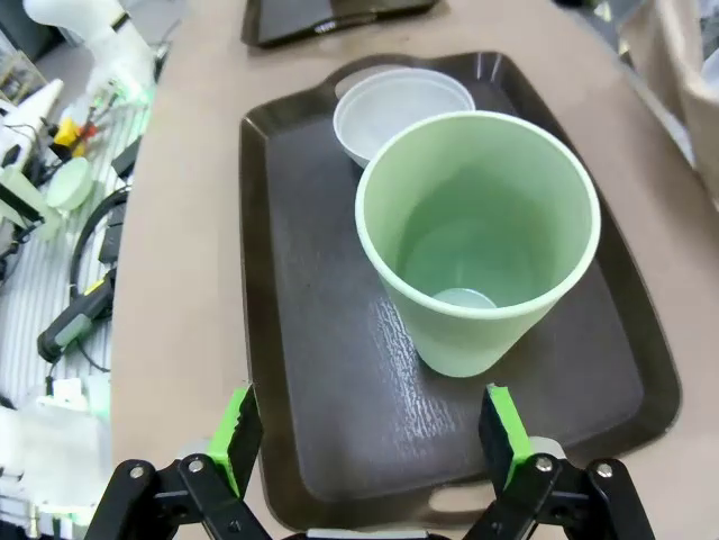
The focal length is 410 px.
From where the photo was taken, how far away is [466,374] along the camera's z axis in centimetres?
24.7

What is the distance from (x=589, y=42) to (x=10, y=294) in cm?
107.6

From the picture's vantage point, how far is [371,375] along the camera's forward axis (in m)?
0.28

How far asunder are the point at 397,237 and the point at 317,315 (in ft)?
0.45

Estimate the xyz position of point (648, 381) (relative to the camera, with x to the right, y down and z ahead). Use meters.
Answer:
(0.205, 0.072, 0.232)

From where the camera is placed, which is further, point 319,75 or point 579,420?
point 319,75

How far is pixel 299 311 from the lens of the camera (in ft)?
1.01

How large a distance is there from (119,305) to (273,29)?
428 millimetres

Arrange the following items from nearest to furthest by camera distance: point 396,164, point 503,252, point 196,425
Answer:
point 396,164, point 503,252, point 196,425

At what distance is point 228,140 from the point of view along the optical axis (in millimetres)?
416

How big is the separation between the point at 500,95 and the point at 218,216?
307mm

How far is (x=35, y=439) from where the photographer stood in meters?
0.32

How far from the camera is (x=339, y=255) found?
1.053 ft

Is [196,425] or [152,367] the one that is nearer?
[196,425]

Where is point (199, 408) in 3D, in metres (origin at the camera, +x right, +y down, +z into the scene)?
(-0.128, 0.102, 0.296)

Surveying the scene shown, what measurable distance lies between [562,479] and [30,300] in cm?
83.7

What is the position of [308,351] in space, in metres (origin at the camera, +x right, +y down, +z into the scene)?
(-0.038, 0.052, 0.294)

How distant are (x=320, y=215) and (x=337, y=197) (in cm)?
2.2

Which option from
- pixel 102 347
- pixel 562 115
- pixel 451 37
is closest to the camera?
pixel 562 115

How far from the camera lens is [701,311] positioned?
0.815 feet

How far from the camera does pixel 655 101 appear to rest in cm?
33.7

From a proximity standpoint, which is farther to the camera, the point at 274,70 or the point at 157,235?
the point at 274,70

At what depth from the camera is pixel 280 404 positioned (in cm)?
27.4
